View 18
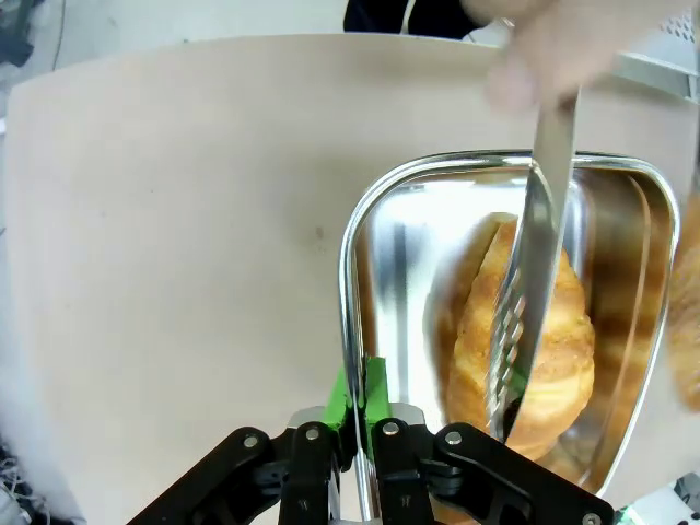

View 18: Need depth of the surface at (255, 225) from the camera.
12.4 in.

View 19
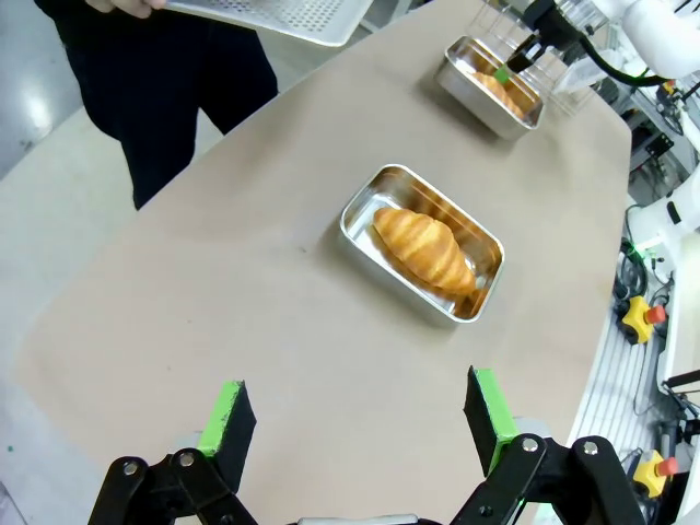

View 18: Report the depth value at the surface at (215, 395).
13.1 in.

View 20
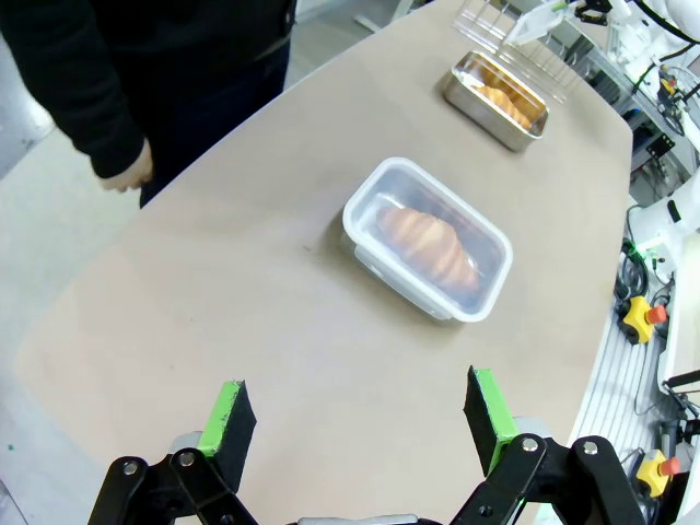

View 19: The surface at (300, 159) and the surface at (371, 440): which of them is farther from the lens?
The surface at (300, 159).

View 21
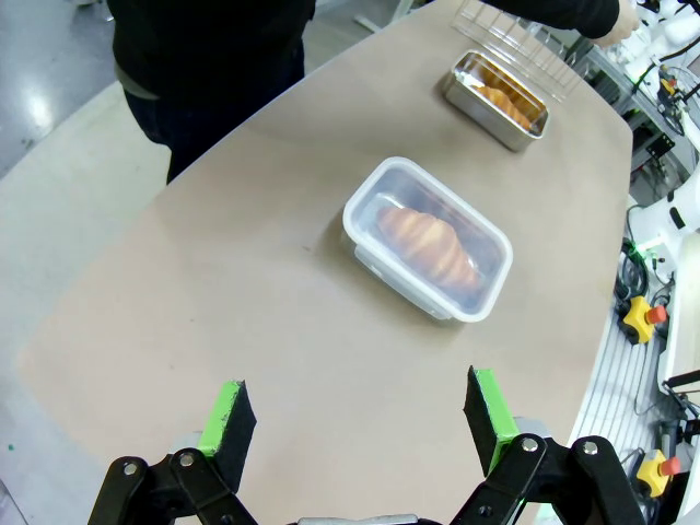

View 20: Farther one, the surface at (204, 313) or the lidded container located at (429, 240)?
The lidded container located at (429, 240).

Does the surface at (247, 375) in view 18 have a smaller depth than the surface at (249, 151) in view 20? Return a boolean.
True

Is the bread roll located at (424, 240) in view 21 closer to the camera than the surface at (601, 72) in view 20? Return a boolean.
True

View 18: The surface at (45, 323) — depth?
12.0 in.

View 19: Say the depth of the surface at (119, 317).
13.9 in.

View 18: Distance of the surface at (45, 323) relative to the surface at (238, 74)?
11.6 in.

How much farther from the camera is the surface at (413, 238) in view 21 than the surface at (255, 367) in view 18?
4.2 in.

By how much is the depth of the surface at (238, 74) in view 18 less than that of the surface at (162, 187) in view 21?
41.7 in.

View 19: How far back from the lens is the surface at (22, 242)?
43.8 in.

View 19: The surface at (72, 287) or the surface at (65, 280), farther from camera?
The surface at (65, 280).

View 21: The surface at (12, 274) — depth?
41.9 in.

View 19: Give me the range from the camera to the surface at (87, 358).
12.9 in.

